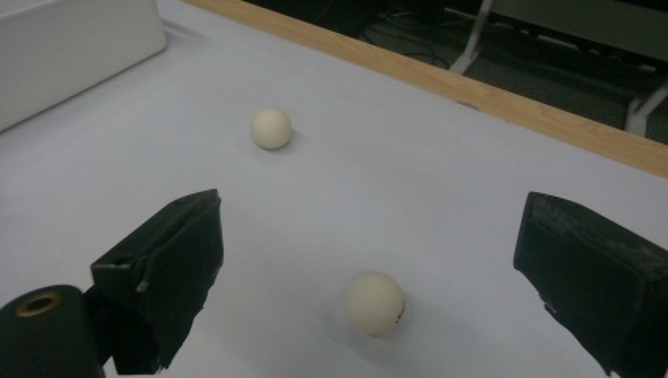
Query: Which has the lower depth value, the bin near (71, 40) or the wooden strip near (487, 90)?
Result: bin
Query: How far is the point at (79, 142) from where the picture was taken (meters)? Roughly is fine. Leave out the unit.
Result: 0.33
Query: the depth at the point at (386, 159) (meters)? Roughly is fine. Leave out the unit.
Result: 0.34
Query: What's the depth to the point at (170, 140) (meters)? Roughly is fine. Leave out the unit.
Result: 0.34
Query: Tell me the distance from the viewpoint to the point at (391, 295). Give it in meters. Roughly is fine. Leave out the unit.
Result: 0.21
